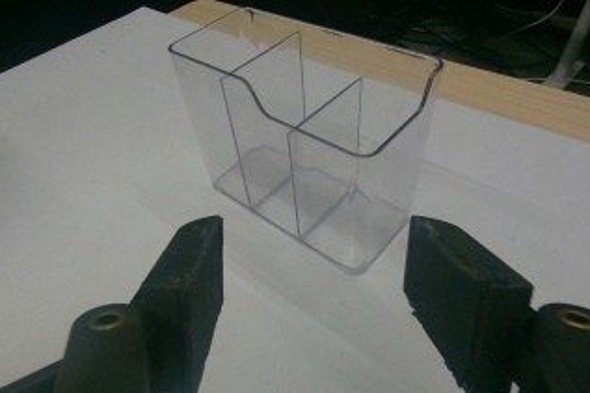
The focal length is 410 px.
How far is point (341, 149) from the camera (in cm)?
16.5
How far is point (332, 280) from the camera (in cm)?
22.5
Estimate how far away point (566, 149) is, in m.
0.273
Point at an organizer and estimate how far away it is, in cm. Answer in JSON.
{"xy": [309, 123], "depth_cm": 19.4}
